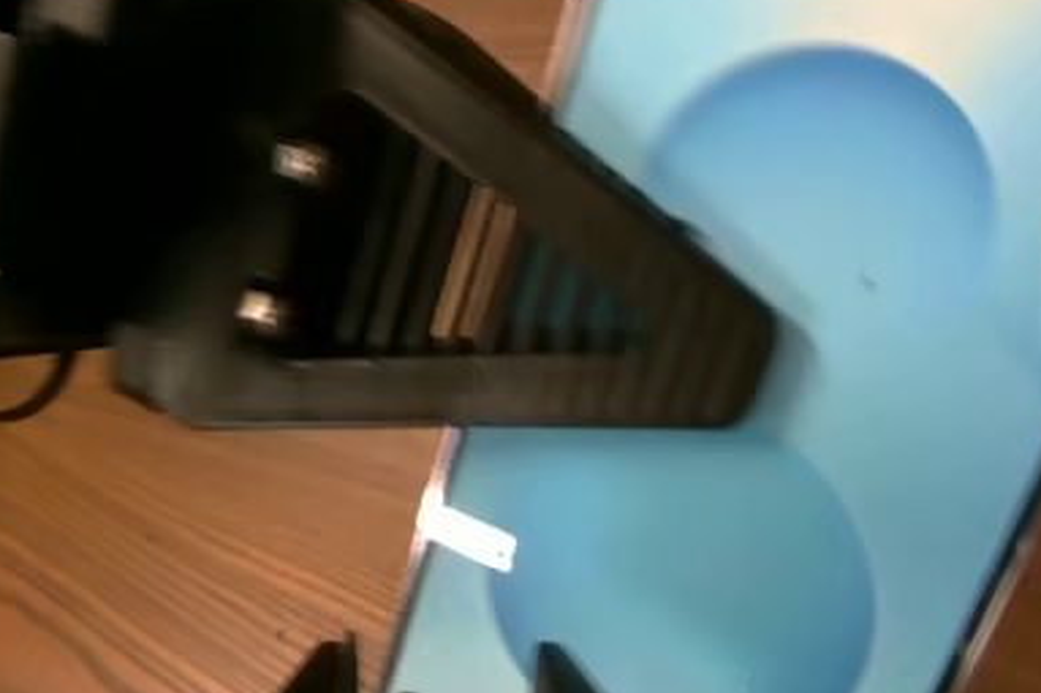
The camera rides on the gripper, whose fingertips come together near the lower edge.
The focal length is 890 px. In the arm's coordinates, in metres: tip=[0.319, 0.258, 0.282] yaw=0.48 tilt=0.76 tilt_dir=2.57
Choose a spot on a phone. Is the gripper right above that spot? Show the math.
Phone: pixel (920, 66)
Spot straight below the gripper: (757, 589)
Error right in the picture ~ 0.053 m
Error up in the picture ~ 0.068 m
Picture right, in the arm's axes = (cos(yaw), sin(yaw)) = (cos(0.48), sin(0.48)) = (0.887, 0.462)
Picture up, in the arm's axes = (-sin(yaw), cos(yaw)) = (-0.462, 0.887)
Move = error right * picture right + error up * picture up = 0.053 * (0.887, 0.462) + 0.068 * (-0.462, 0.887) = (0.016, 0.085) m
New position = tip + move = (0.319, 0.258) + (0.016, 0.085) = (0.335, 0.343) m
Distance to move = sqrt(0.016**2 + 0.085**2) = 0.086 m
Lined up (within 0.02 m)? 0.086 >= 0.02, so no
